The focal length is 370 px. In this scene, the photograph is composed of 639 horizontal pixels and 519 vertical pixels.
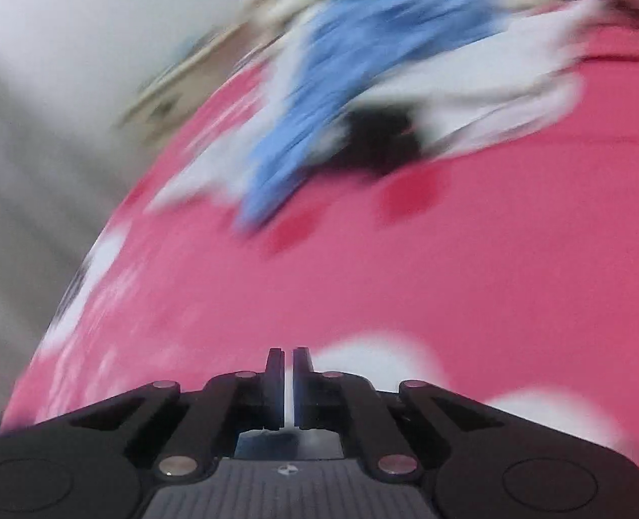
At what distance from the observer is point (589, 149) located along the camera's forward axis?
166 mm

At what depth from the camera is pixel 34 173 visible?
100.4 cm

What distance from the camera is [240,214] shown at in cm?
29.9

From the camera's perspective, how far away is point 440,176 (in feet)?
0.727

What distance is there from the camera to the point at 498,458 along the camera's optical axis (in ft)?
0.177

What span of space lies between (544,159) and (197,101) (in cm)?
114.0

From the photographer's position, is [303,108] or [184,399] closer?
[184,399]

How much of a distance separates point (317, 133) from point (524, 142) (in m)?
0.164

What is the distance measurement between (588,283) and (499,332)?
0.046m

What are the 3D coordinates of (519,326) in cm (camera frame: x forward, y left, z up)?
(13.8, -8.4, -2.7)

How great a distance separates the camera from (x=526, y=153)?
19.1 centimetres

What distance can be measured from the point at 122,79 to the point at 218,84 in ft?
1.809

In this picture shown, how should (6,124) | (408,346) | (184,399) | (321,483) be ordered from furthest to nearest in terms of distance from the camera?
(6,124)
(408,346)
(184,399)
(321,483)

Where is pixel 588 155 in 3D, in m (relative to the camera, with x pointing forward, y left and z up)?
(0.165, -0.152, 0.058)

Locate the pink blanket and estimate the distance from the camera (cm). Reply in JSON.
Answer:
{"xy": [443, 284], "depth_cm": 17.3}

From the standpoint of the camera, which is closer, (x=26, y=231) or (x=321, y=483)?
(x=321, y=483)

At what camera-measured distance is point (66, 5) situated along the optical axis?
943 mm

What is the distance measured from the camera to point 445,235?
0.191 meters
